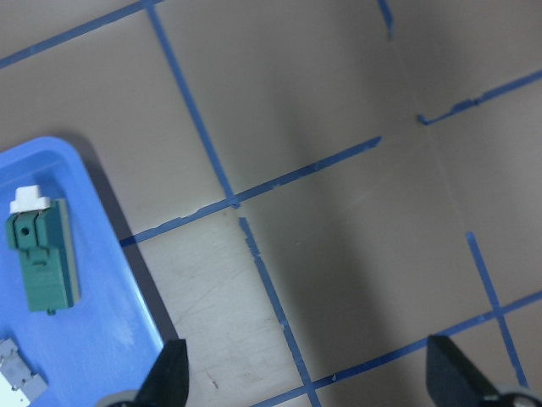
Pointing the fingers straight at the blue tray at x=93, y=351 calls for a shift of 22 centimeters to the left and 14 centimeters down.
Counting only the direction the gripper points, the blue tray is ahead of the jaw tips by 28 centimeters.
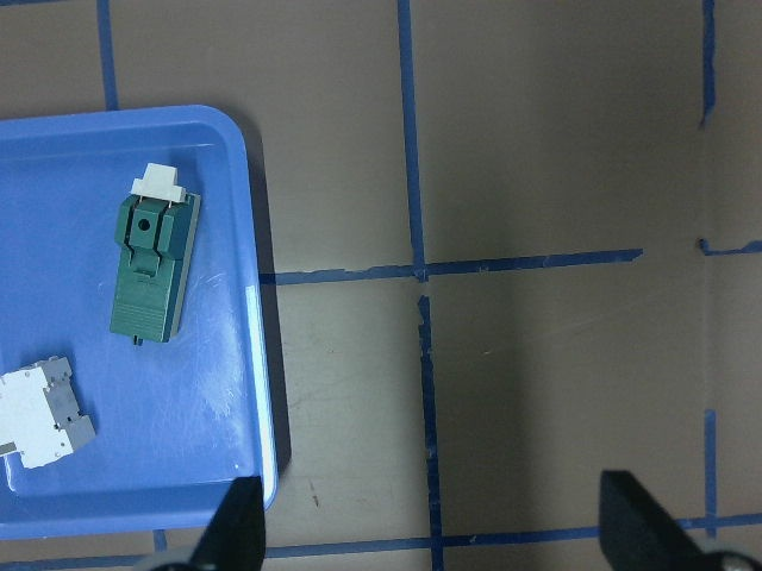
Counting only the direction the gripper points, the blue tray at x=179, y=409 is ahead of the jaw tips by 30 centimeters.
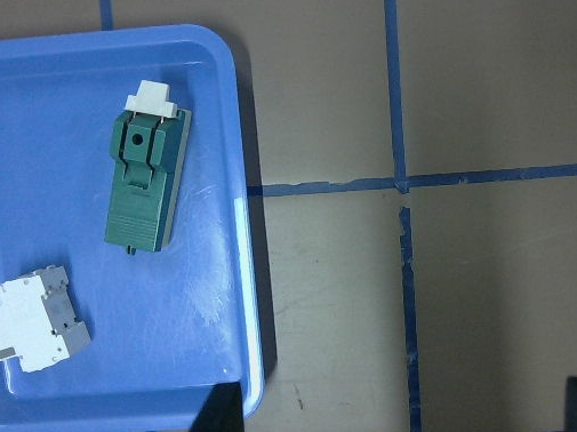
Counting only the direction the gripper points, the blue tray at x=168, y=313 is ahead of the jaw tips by 30 centimeters.
